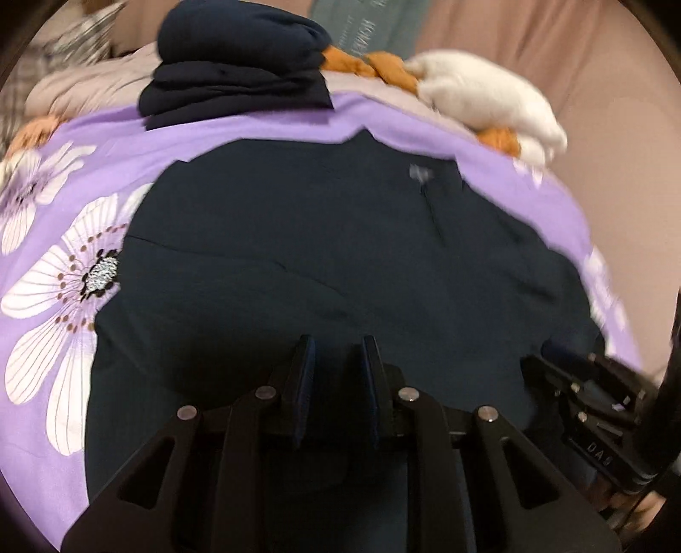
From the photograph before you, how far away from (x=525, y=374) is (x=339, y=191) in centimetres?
22.0

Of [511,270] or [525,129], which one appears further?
[525,129]

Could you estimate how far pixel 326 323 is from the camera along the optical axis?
5.75 inches

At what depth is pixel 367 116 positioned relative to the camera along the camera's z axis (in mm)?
364

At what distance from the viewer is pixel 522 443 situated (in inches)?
1.96

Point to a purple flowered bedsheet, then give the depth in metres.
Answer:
(256, 128), 0.309 metres

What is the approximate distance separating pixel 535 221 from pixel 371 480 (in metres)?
0.53

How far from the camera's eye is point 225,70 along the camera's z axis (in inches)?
10.44

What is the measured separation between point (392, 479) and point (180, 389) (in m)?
0.12

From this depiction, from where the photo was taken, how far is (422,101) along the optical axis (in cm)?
47.0

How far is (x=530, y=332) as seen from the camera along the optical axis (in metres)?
0.18

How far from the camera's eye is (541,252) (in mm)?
255

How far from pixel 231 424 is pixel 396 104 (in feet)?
1.61

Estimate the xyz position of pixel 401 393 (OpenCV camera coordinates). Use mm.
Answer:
(20, 38, 80)

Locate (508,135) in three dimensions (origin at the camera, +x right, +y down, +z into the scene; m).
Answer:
(0.399, -0.339, 0.462)

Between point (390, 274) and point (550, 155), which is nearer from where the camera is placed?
point (390, 274)

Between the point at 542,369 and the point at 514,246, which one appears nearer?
the point at 542,369

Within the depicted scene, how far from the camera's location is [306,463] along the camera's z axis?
99 millimetres
